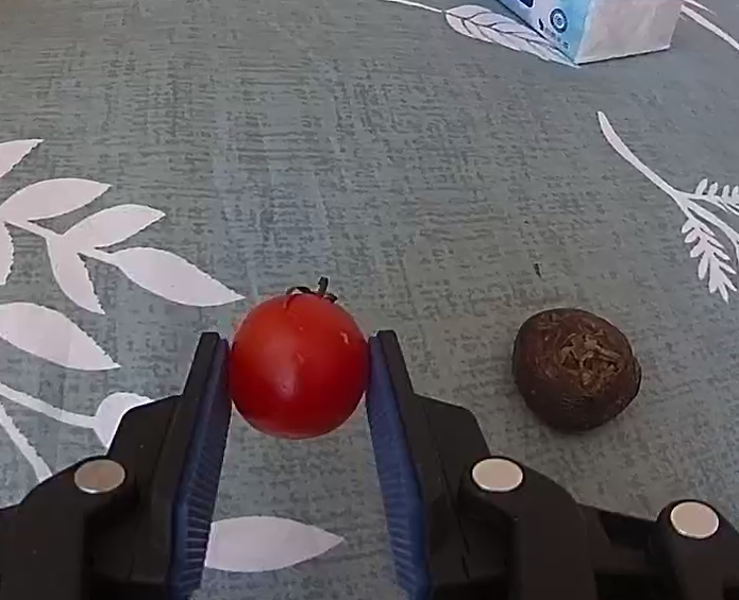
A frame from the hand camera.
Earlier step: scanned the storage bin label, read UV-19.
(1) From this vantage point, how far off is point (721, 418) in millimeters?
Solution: 204 mm.
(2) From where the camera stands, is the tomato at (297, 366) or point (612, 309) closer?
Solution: The tomato at (297, 366).
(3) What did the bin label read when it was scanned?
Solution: UV-19
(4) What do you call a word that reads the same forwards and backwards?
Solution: It's called a palindrome.
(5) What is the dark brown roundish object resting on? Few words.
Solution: A grey-green leaf-patterned cloth
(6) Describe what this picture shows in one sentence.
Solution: A black gripper with blue-lined jaws is around a red tomato on a grey-green cloth with white leaf prints, with a dark brown roundish object to the right and part of a box at the top.
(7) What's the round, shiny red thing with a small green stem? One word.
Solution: Tomato
